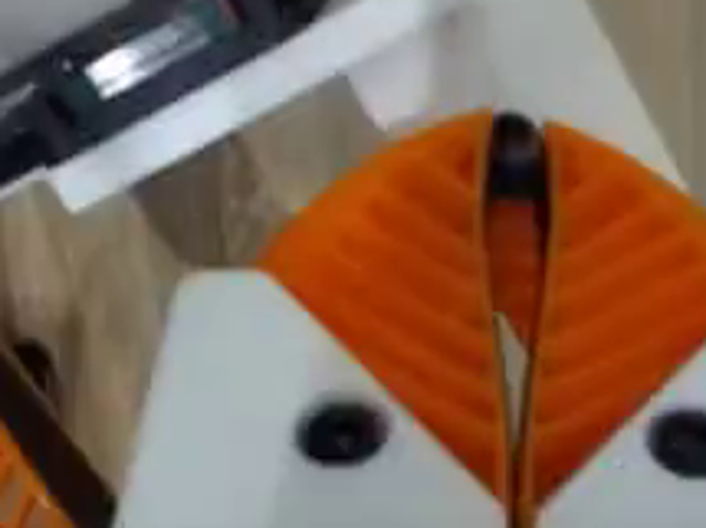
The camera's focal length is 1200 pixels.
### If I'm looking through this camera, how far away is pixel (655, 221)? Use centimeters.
17.1 cm, roughly.

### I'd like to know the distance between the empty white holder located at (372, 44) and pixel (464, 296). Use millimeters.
They're about 42 mm apart.

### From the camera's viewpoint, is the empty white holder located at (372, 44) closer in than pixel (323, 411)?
no

